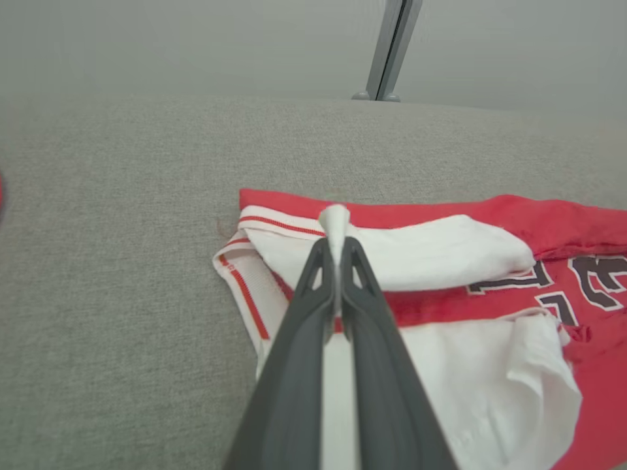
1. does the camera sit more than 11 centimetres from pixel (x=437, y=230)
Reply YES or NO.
YES.
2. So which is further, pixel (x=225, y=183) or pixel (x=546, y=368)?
Pixel (x=225, y=183).
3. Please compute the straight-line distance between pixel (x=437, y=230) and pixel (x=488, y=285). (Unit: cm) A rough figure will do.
5 centimetres.
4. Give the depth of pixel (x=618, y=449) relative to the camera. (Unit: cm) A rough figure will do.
13 centimetres.
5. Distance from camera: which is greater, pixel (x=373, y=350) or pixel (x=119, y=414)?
Pixel (x=119, y=414).
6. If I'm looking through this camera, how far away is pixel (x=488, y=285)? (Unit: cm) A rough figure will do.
19 centimetres.
